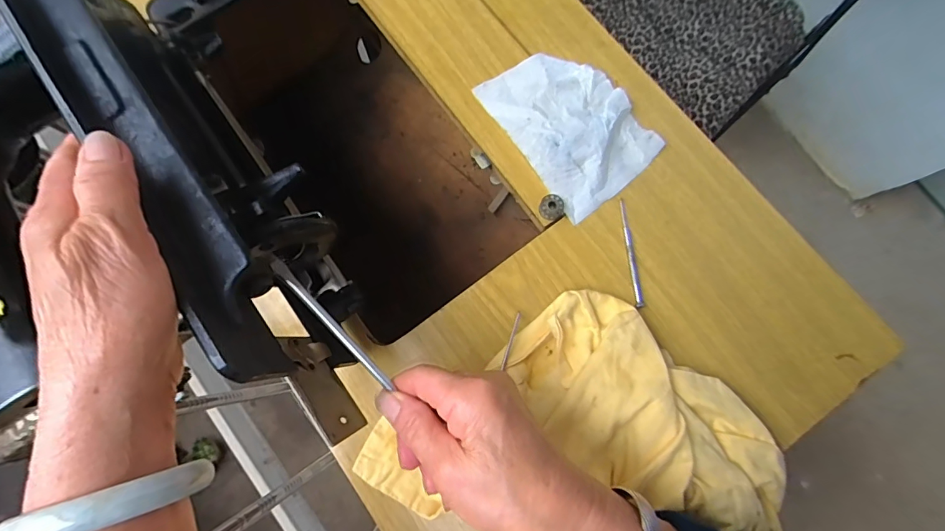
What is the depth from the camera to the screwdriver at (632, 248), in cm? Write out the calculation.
Opposite edges: (622, 198), (640, 308)
Actual size parallel to the image plane ≈ 9.7 cm
Size in the image = sqrt((640 - 622)^2 + (308 - 198)^2) = 111 px
Focal length ≈ 440 px
Distance from the camera = focal length * actual size / size in the image = 440 * 9.7 / 111 = 38.5 cm
